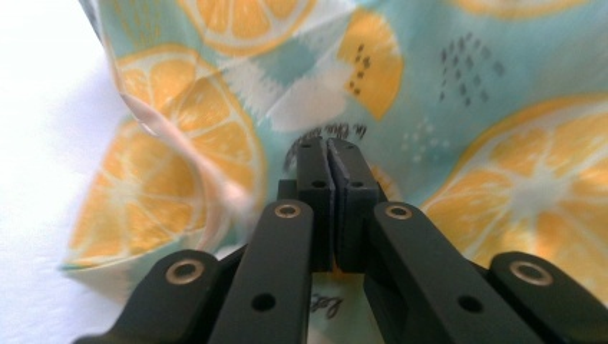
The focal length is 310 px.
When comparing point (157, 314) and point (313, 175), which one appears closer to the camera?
point (157, 314)

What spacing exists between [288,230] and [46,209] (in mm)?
101

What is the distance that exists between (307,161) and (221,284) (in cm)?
4.9

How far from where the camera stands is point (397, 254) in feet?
0.20

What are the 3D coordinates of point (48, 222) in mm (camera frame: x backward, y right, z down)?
(-111, -92, 19)

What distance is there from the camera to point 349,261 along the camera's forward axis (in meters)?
0.09

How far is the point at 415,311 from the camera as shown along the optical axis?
0.06 meters

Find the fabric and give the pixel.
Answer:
(430, 93)

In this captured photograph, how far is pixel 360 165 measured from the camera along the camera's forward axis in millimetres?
94

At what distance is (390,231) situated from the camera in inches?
2.65

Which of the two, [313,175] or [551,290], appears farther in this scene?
[313,175]

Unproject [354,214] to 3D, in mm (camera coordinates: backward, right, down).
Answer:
(-82, 14, 11)

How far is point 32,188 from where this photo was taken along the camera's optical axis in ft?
0.38

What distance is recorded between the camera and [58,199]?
0.12 m

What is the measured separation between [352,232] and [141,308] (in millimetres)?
52

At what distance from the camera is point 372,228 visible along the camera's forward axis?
2.93 inches

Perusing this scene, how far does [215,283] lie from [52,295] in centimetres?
8.3
